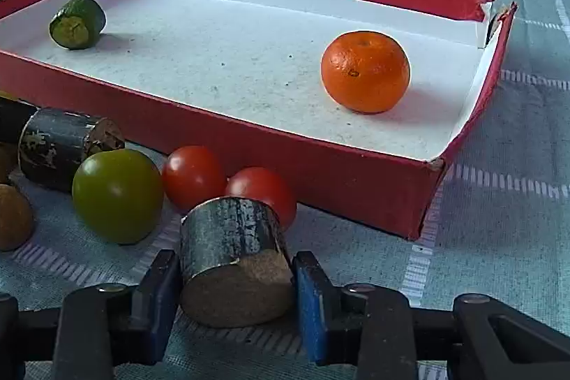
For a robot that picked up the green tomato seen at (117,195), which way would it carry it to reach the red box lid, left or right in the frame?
right

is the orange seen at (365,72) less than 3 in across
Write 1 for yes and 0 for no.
1

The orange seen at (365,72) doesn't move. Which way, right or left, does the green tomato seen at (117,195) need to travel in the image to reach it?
right

